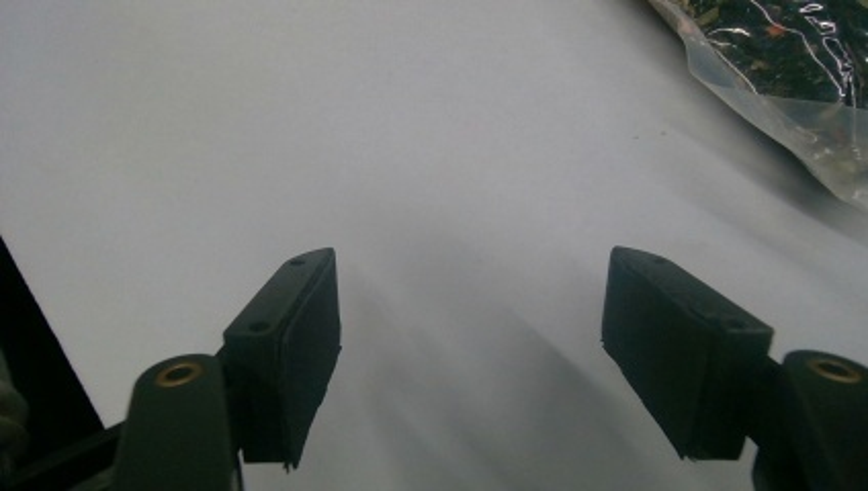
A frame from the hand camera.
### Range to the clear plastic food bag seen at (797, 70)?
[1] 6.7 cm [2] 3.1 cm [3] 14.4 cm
[3] 14.4 cm

